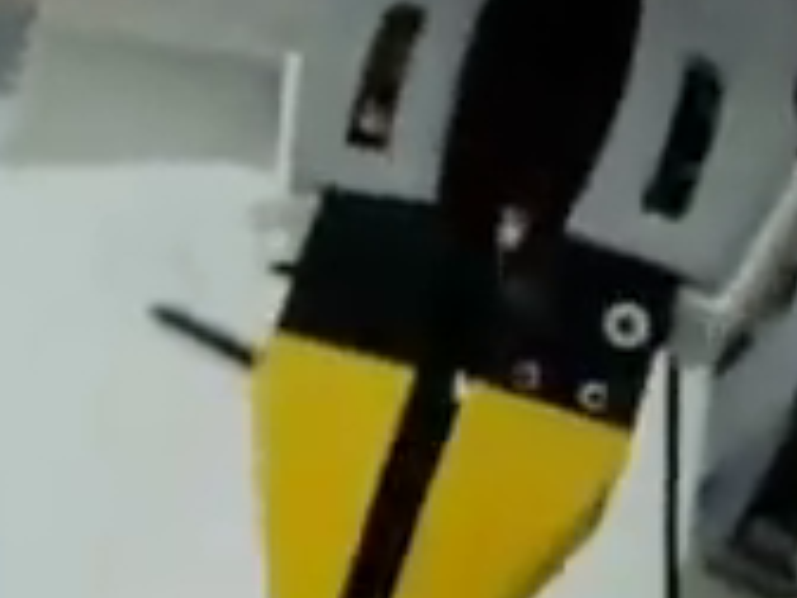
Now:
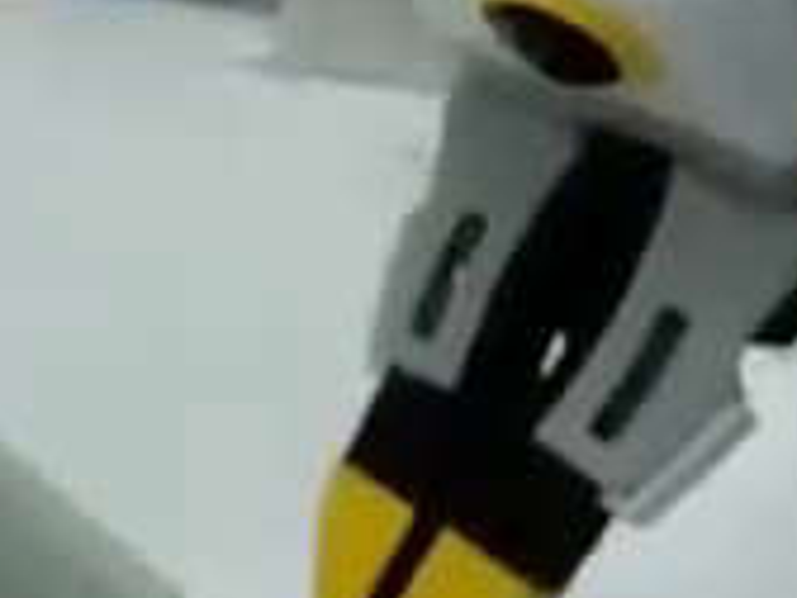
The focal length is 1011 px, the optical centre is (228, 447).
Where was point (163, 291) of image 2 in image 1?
out of view
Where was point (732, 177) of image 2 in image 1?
moved
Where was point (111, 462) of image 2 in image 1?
out of view
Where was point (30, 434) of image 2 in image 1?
out of view
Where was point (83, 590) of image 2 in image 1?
out of view
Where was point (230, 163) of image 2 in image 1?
out of view
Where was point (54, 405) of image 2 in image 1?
out of view
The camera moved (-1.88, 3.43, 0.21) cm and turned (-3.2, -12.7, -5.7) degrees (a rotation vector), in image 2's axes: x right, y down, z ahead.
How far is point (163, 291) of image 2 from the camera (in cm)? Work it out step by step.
Same point in image 1: out of view, so can't triangulate
Depth by eye ≈ 53.6 cm
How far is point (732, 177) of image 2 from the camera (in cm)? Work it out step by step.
Same point in image 1: it moved, so can't triangulate
Depth by eye ≈ 15.4 cm
